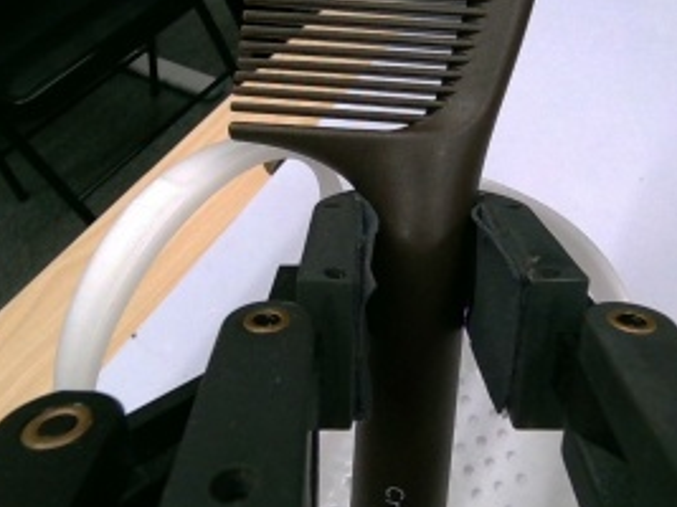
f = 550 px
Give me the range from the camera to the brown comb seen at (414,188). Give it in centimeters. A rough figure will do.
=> The depth is 10 cm.
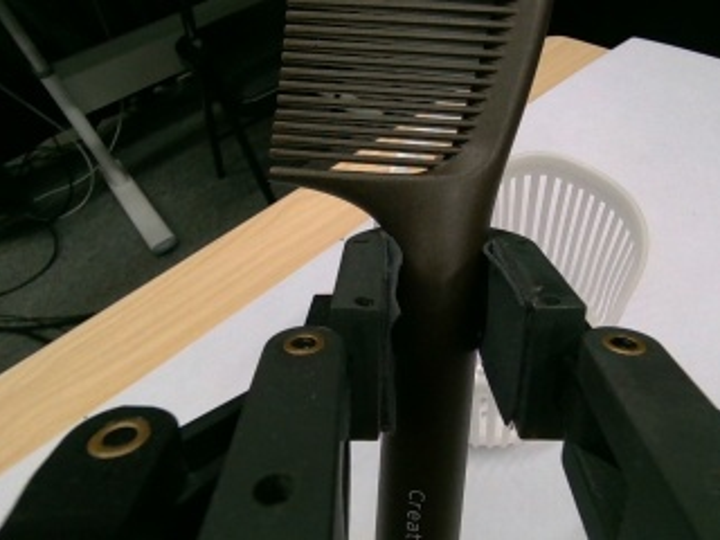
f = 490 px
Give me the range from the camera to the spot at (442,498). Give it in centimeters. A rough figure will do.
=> The depth is 10 cm.
